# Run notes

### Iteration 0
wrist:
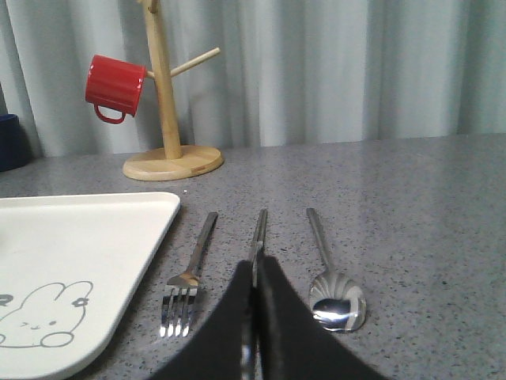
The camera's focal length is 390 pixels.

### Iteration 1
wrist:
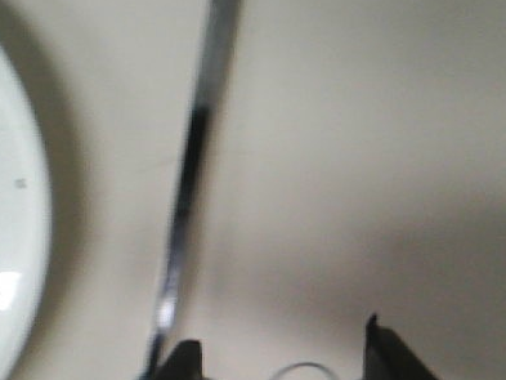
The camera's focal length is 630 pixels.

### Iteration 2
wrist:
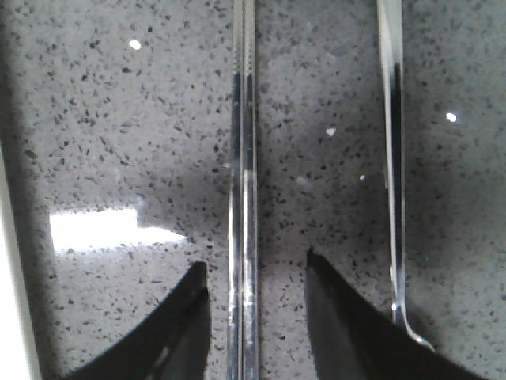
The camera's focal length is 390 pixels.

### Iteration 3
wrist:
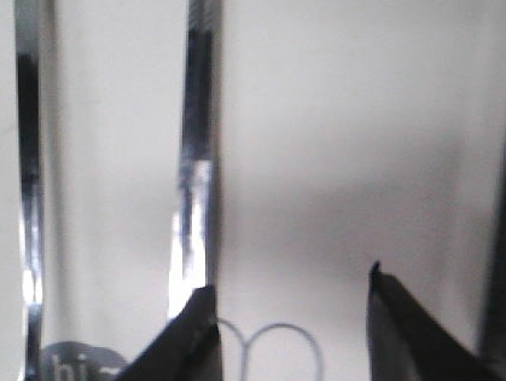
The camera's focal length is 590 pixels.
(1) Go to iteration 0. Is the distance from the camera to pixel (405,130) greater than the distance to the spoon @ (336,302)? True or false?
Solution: True
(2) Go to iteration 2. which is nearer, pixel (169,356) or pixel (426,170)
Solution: It looks like pixel (169,356) is nearer.
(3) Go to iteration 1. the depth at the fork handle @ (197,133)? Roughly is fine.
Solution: 0.20 m or so.
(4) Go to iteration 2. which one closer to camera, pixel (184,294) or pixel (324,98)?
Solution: Pixel (184,294).
